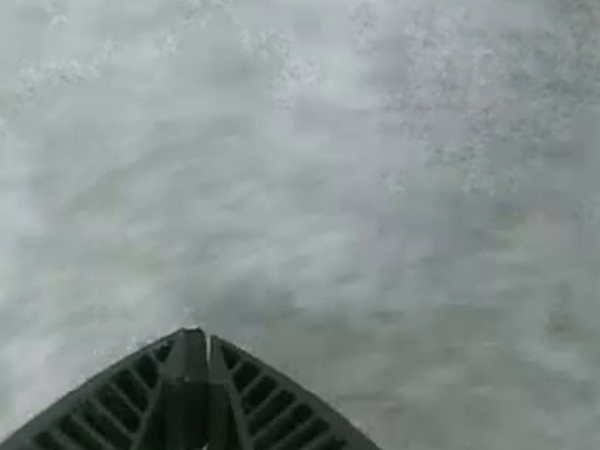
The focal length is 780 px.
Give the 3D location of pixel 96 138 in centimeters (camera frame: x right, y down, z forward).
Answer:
(-3.6, -1.6, 13.8)

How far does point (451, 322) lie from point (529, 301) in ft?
0.05

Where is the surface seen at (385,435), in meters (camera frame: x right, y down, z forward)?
(0.015, 0.037, 0.140)

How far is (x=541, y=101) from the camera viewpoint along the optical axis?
15.0cm

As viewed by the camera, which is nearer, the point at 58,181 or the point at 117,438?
the point at 117,438

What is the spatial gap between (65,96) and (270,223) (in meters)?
0.04

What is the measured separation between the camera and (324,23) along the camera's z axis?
0.15m

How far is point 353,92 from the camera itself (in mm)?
145

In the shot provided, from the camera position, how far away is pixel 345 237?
0.14 metres

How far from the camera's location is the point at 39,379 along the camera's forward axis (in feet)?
0.44

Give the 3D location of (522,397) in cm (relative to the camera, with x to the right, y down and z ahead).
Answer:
(4.0, 3.1, 14.4)

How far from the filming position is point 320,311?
0.461 feet

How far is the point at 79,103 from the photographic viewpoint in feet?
0.45

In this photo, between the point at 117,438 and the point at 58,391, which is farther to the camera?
the point at 58,391

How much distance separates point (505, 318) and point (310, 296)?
0.04 metres

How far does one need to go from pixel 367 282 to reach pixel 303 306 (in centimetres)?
1.3

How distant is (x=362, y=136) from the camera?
0.14m

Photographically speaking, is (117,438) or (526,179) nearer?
(117,438)

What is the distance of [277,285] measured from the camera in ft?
0.46

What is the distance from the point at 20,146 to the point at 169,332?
0.04m
